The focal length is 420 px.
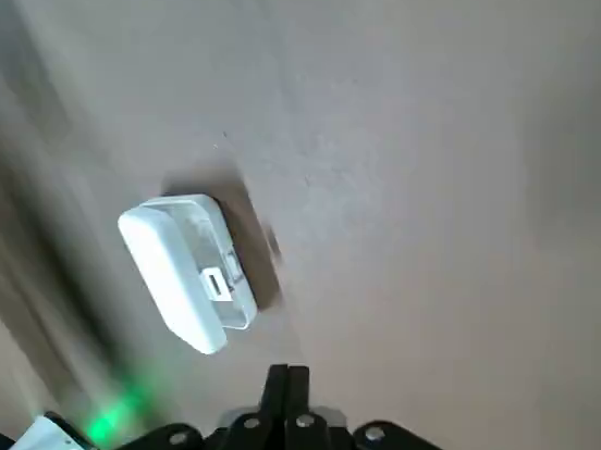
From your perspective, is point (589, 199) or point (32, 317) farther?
point (32, 317)

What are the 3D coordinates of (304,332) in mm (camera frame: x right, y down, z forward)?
(3, 81, 318)

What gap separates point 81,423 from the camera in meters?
0.736

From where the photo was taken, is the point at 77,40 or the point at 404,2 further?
the point at 77,40

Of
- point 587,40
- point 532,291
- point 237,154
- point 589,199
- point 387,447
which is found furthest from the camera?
point 237,154

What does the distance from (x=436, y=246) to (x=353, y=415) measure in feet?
0.599

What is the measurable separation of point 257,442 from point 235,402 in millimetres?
351

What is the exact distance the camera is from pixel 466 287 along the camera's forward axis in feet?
0.754

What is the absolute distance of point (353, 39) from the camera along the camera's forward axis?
200 mm

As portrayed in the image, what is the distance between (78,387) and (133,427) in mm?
113

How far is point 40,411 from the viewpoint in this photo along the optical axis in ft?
2.727

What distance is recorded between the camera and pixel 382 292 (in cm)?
26.1

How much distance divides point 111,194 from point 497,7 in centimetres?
31.1

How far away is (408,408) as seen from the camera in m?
0.299

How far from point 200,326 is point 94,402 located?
472 mm

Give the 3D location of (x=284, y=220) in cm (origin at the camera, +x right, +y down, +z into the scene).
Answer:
(-1.0, -0.3, 27.5)

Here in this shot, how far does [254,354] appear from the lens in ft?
1.200

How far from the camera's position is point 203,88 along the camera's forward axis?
0.848 ft

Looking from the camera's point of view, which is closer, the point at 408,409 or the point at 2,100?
the point at 408,409

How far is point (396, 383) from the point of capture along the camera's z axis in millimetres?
293

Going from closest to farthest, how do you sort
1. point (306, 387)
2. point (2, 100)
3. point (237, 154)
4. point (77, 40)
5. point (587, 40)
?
point (306, 387) → point (587, 40) → point (237, 154) → point (77, 40) → point (2, 100)

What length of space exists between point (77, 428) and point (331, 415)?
632mm

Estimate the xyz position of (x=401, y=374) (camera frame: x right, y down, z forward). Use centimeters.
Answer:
(7.0, 10.4, 28.7)
